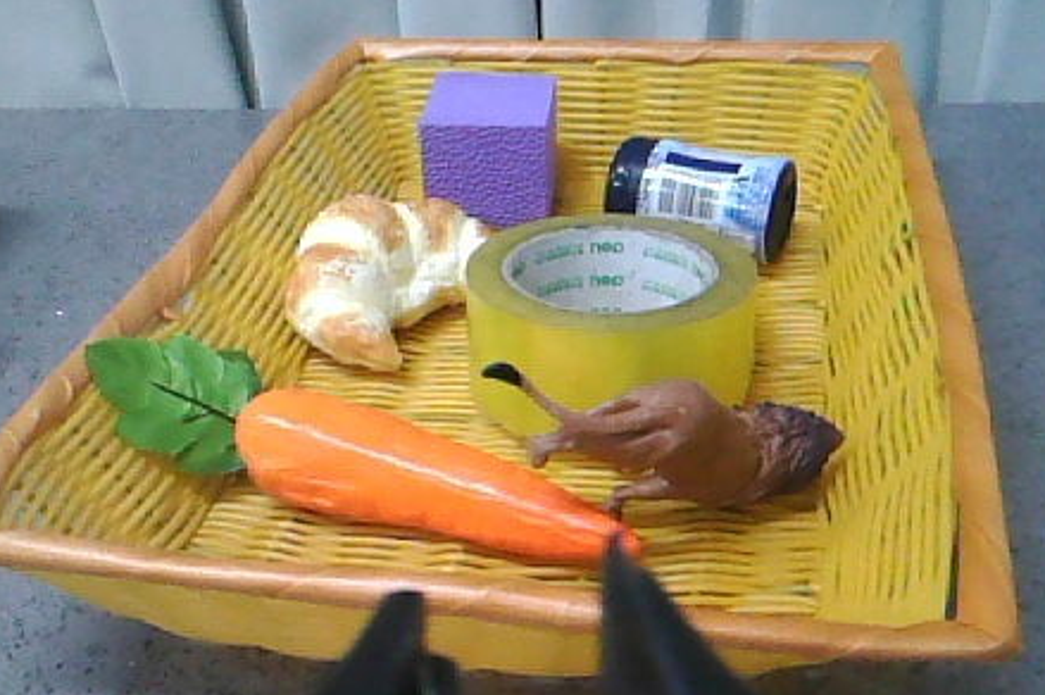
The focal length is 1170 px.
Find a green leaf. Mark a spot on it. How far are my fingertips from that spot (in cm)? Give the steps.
Where the fingertips would meet: at (529, 670), depth ≈ 11.7 cm
Green leaf: at (182, 389), depth ≈ 41.1 cm
Ahead = object depth - fingertip depth = 41.1 - 11.7 = 29.4 cm
Right of the fingertips ≈ -11.4 cm
Down from the fingertips ≈ -1.8 cm
Distance = √(ahead² + right² + down²) = √(29.4² + (-11.4)² + (-1.8)²) = 31.6 cm
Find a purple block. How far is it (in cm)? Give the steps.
Position in the image: (489, 124)
Opposite edges: (421, 148), (552, 151)
Span in pixels = √((552 - 421)² + (151 - 148)²) = 131 px
Physical span ≈ 6.0 cm
Depth = focal length × physical span / span in pixels = 1170 × 6.0 / 131 = 53.6 cm
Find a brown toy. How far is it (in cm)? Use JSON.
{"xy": [701, 448], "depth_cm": 35.3}
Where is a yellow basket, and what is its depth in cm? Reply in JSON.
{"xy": [884, 560], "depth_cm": 33.7}
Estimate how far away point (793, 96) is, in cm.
58.5
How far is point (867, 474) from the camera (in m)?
0.377
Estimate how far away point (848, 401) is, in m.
0.428
